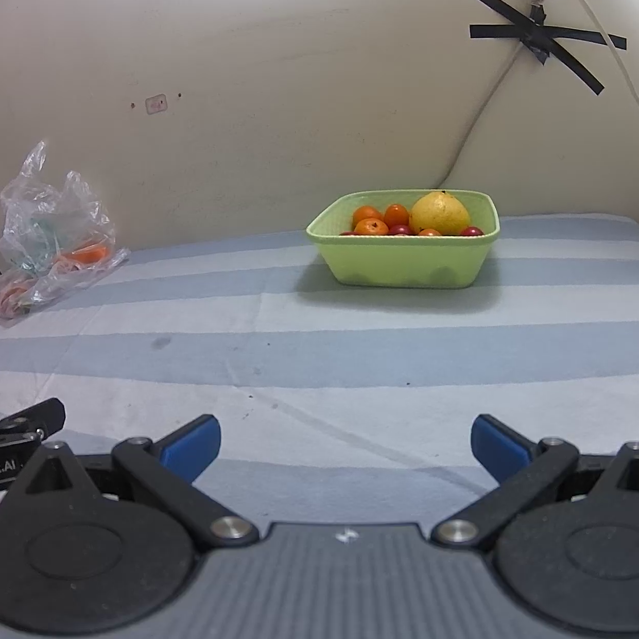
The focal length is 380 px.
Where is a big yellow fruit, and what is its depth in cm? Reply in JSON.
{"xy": [439, 211], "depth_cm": 37.6}
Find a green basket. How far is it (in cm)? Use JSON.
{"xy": [436, 262], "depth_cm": 31.8}
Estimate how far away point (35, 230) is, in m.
0.466
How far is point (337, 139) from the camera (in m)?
0.463
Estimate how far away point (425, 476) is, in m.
0.194
